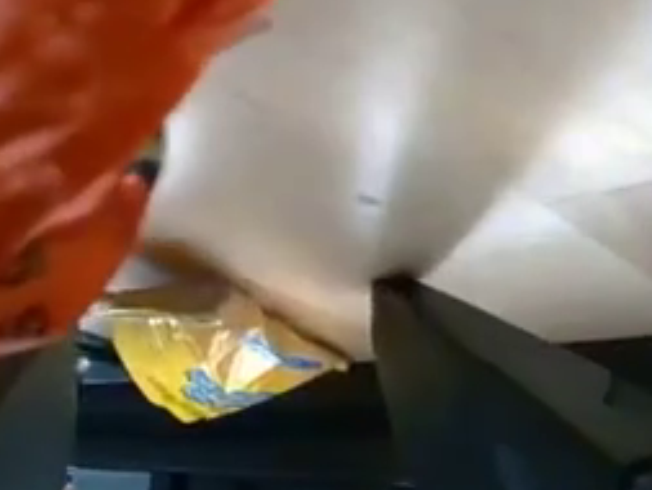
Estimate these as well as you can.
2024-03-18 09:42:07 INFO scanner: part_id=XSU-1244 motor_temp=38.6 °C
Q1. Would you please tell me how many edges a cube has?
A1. Twelve edges

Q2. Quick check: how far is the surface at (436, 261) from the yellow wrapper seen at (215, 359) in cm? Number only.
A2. 3.4

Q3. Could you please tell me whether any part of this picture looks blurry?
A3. Yes, parts are blurry.

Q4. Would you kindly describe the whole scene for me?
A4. A crinkled, orange-red plastic item fills the upper left, and a shiny yellow packet with blue markings lies below it. Dark gripper fingers reach in from the lower edges, and something black runs along the bottom. Behind them is a pale, whitish surface with bright patches of light and shadow.

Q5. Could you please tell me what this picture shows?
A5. It shows a shiny yellow packet with blue markings near dark gripper fingers, with a crinkled orange-red plastic item at the upper left and a pale surface behind.

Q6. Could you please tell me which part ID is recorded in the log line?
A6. The recorded part ID is XSU-1244.

